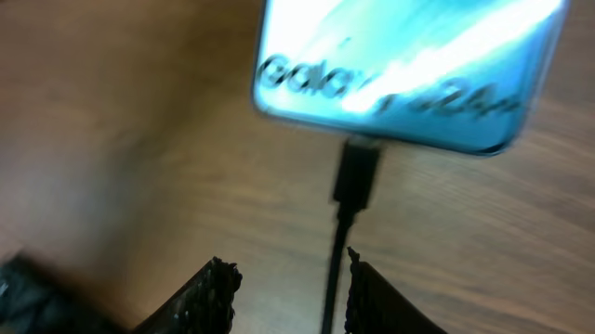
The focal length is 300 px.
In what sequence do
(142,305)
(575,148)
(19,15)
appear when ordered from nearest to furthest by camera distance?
(575,148) → (142,305) → (19,15)

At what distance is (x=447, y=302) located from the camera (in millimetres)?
250

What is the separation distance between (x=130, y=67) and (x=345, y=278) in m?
0.334

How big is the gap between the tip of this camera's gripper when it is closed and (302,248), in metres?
0.197

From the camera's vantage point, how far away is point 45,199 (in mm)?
386

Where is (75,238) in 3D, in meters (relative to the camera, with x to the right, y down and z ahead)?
(-0.270, 0.091, 0.369)

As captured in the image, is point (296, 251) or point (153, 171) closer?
point (296, 251)

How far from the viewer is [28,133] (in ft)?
1.308

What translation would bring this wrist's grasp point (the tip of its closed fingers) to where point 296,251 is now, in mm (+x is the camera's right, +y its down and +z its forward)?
(2, 48, 193)

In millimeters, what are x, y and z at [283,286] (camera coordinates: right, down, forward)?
(-11, 117, 291)

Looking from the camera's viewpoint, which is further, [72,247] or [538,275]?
[72,247]

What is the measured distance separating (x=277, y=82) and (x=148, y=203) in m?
0.304

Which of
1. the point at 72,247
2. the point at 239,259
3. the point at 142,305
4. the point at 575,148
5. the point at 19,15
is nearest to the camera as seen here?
the point at 575,148

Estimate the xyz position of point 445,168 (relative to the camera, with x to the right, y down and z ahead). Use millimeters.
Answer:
(128, 2, 254)

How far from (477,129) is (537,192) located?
0.714 ft

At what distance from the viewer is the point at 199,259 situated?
0.318 metres

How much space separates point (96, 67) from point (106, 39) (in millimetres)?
36

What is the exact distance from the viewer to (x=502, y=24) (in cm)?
7.1

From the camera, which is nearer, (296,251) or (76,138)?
(296,251)

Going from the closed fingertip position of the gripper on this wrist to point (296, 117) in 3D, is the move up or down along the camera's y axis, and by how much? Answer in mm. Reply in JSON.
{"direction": "up", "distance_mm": 49}

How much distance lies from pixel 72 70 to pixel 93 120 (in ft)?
0.251

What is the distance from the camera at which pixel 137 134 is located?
34.6 cm

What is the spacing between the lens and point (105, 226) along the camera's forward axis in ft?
1.166

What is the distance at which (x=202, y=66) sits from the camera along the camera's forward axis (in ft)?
1.065

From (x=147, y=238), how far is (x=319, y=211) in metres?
0.201

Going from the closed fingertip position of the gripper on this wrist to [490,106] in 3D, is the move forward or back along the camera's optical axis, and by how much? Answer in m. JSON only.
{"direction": "back", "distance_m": 0.021}

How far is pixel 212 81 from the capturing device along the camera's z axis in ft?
1.051
